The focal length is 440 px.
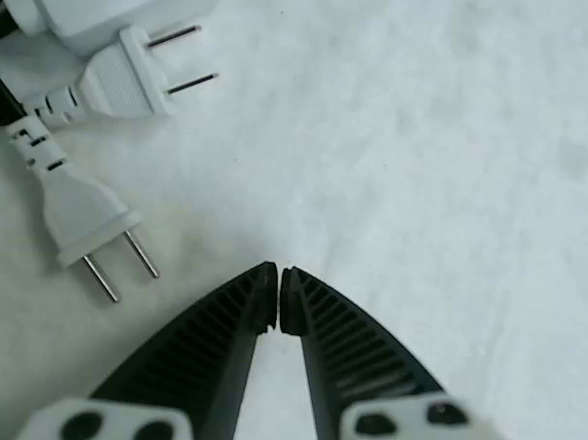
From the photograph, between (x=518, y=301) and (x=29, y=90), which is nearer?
(x=29, y=90)

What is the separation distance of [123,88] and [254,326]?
0.07 meters

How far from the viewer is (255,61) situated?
13.7cm

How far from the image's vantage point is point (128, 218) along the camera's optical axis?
0.12m

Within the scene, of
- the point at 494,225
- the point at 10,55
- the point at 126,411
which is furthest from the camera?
the point at 494,225

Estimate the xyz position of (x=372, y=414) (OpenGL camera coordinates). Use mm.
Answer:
(13, -33, -75)

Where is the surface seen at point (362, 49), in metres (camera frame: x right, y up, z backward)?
(0.022, 0.056, -0.143)

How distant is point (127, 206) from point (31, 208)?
1.06 inches

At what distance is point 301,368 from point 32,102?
0.354ft

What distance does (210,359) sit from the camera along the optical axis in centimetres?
9.3

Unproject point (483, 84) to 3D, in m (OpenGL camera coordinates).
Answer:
(0.065, 0.047, -0.150)

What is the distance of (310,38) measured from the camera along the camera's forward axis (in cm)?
14.0

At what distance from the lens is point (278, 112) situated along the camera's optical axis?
0.450ft

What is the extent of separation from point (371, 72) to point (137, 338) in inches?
4.29

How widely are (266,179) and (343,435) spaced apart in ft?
0.27

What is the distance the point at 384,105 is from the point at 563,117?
67mm

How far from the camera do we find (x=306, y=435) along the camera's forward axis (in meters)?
0.14

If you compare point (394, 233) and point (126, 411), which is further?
point (394, 233)

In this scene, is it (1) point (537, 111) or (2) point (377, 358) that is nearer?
(2) point (377, 358)

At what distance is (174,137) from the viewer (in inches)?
5.18

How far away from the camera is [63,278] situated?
0.12 metres

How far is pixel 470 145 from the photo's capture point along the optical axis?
148mm

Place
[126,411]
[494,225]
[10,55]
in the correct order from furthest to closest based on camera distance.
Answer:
[494,225]
[10,55]
[126,411]
